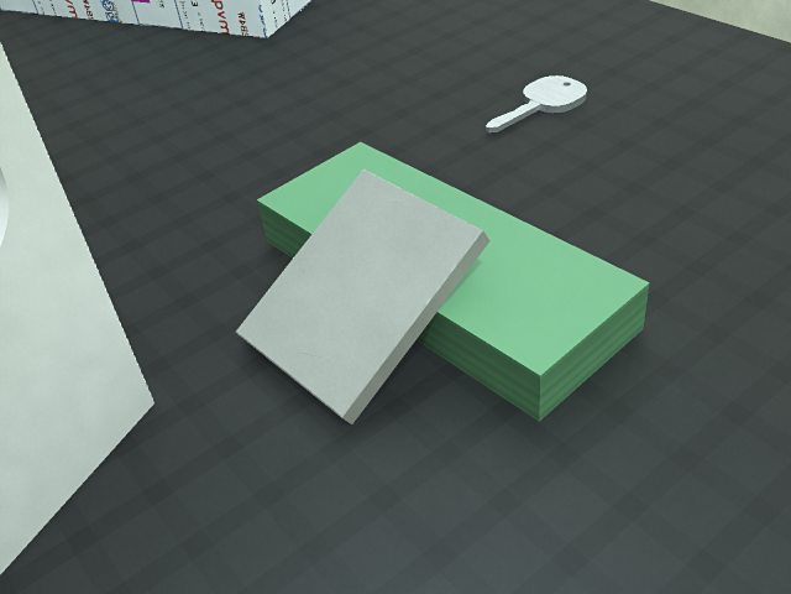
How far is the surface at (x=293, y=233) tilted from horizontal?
90 degrees.
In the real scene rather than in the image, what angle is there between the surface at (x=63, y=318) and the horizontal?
90 degrees.
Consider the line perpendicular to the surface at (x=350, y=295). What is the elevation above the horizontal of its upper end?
63 degrees.
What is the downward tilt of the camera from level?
41 degrees.
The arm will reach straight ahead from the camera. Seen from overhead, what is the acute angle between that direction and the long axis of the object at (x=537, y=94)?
56 degrees.
